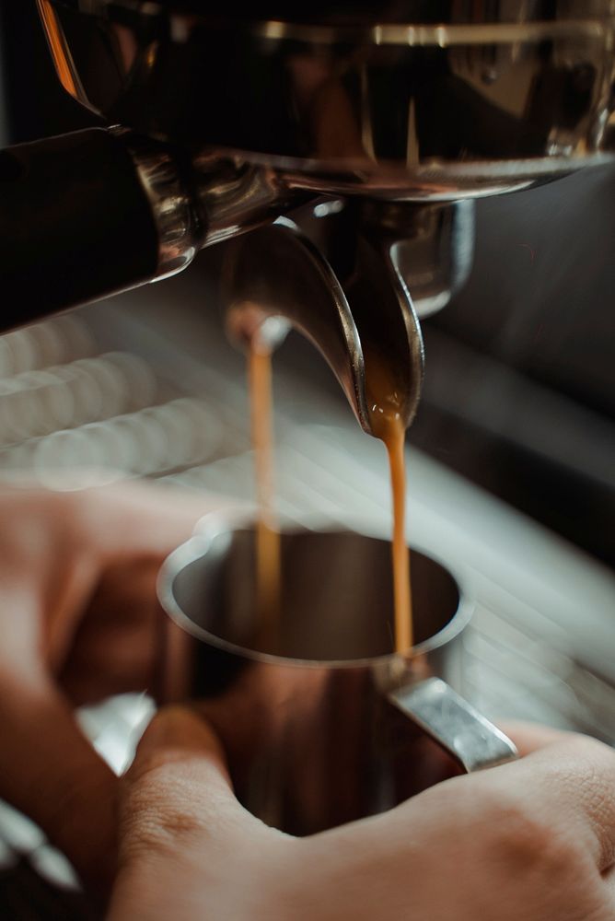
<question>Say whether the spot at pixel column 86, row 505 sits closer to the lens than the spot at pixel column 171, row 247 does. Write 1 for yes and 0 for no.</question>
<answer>0</answer>
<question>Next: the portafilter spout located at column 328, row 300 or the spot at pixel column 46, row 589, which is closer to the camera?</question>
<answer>the portafilter spout located at column 328, row 300</answer>
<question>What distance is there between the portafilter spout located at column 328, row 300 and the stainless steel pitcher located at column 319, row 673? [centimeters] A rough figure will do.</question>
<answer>8cm</answer>
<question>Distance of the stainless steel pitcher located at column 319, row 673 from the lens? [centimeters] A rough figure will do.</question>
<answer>39cm</answer>
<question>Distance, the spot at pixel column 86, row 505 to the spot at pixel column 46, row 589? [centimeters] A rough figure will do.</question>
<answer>3cm</answer>
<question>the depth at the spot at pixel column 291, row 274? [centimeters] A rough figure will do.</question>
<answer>39cm</answer>
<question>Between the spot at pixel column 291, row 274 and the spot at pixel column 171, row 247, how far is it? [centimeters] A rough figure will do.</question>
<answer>4cm</answer>
